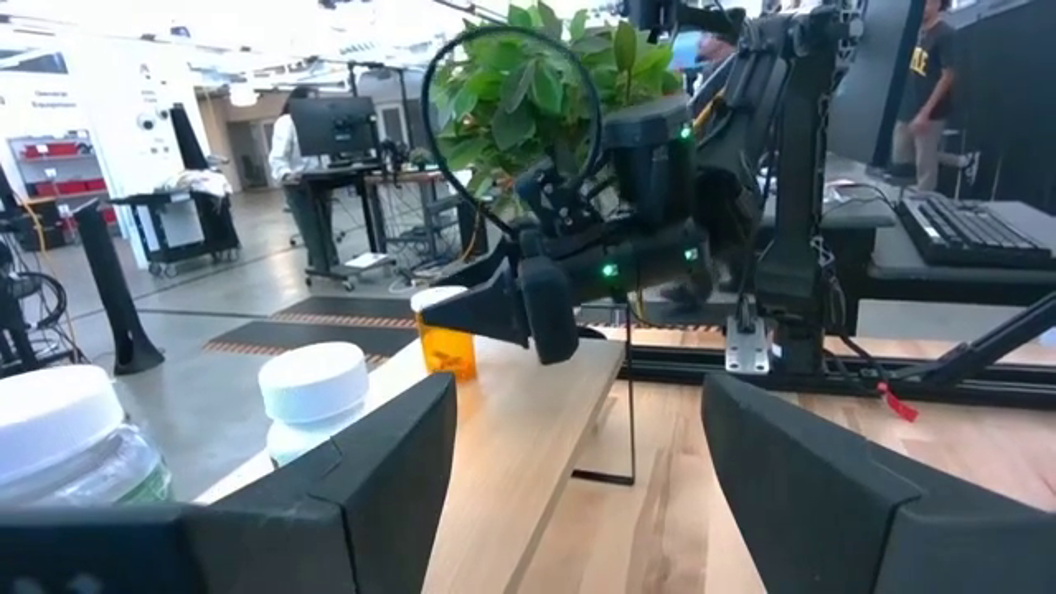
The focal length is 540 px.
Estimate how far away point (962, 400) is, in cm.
57.8
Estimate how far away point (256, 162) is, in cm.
555.4
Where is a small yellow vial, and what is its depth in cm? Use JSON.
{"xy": [449, 352], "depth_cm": 42.8}
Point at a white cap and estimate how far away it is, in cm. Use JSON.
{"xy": [314, 380], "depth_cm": 21.8}
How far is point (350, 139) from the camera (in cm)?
396.9
